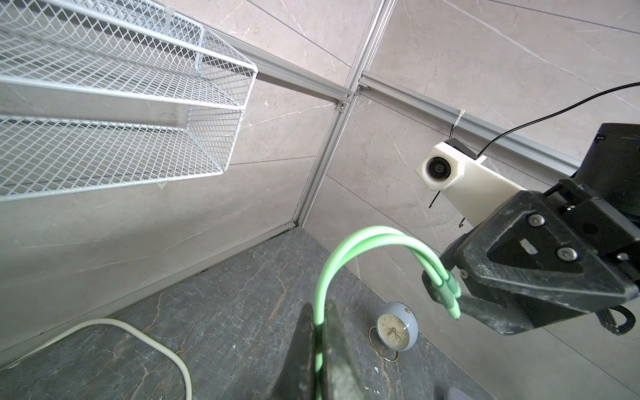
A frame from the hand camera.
Prompt: Which one is farther, camera-wise: the spot at (203,277) or the spot at (158,235)? Reply in plain English.
Response: The spot at (203,277), it's more distant.

Prompt: What is the distance between the camera and the spot at (82,108) (m)? Reply in plain English.
Response: I'd estimate 0.239 metres.

Prompt: How far back from the lens is the spot at (273,17) (m)? Reply in plain English.
Response: Estimated at 0.359 metres.

Prompt: How far into the scene is the spot at (171,277), counting from the camera (m)? Reply in plain English.
Response: The camera is 0.454 metres from the spot at (171,277).

Prompt: distance from camera to the spot at (142,126) (m)? Reply in plain English.
Response: Its depth is about 0.276 metres.

Prompt: How far does the spot at (100,372) lie from the point of view of this shot (m)? Reply in plain English.
Response: Roughly 0.304 metres.

Prompt: Give me the direct distance from the spot at (82,108) to the spot at (100,372). Report lengths in m. Reply in plain English.
Response: About 0.324 metres apart.

Prompt: For the log: distance between the spot at (158,235) and the spot at (203,277) (m)? Reply in plain English.
Response: Around 0.129 metres, point to point.

